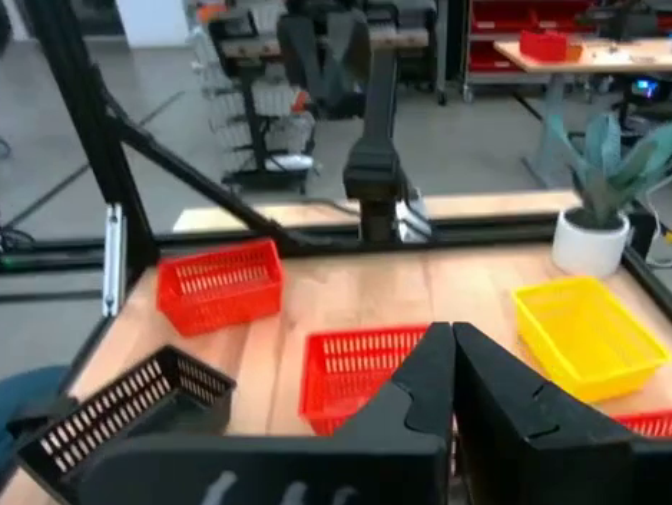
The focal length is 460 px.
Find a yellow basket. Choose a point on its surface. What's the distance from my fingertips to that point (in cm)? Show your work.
Where the fingertips would meet: at (449, 340), depth ≈ 10.9 cm
Yellow basket: at (598, 352), depth ≈ 54.2 cm
Forward = object depth − fingertip depth = 54.2 − 10.9 = 43.3 cm
Right of the fingertips ≈ 21.7 cm
Down from the fingertips ≈ 8.8 cm
Distance = √(forward² + right² + down²) = √(43.3² + 21.7² + 8.8²) = 49.2 cm
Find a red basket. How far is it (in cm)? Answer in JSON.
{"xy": [353, 359], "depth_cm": 51.1}
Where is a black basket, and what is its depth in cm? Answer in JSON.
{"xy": [168, 396], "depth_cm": 49.1}
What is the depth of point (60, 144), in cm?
354.1
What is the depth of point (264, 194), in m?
2.591
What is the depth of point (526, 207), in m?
0.817
